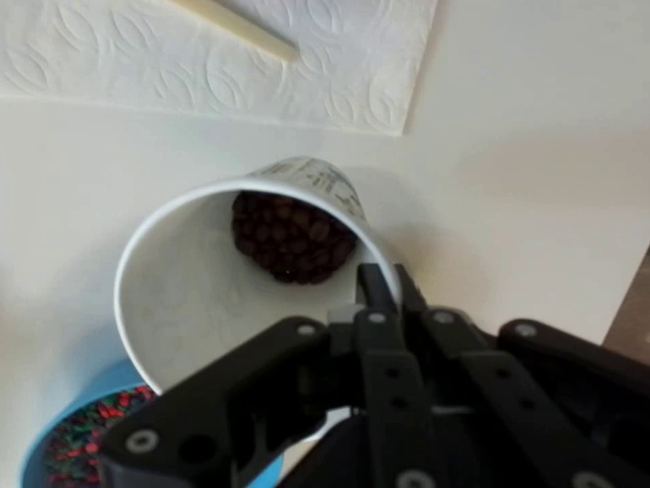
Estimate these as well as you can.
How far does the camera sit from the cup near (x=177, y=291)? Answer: About 7.0 inches.
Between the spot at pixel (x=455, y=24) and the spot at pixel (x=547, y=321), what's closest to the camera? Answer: The spot at pixel (x=455, y=24).
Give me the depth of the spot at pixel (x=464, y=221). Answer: About 15.6 inches.
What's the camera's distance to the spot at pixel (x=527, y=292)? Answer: About 17.8 inches.
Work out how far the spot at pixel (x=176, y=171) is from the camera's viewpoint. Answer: About 12.3 inches.
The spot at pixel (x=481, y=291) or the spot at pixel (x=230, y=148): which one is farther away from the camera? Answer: The spot at pixel (x=481, y=291).
